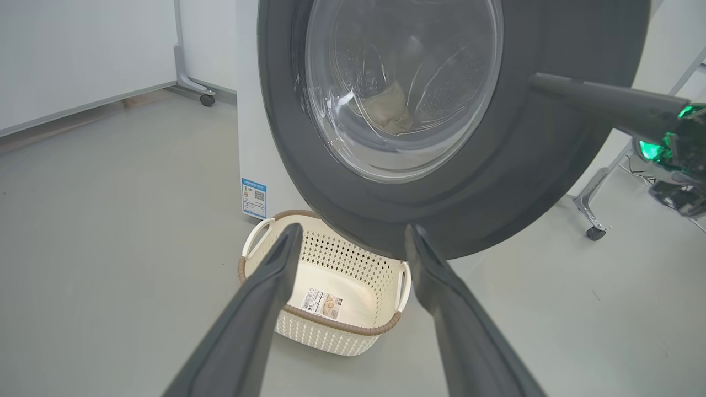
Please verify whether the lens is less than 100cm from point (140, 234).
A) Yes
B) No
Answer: A)
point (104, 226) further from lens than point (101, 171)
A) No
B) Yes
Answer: A)
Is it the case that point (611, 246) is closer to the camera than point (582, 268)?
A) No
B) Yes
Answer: A)
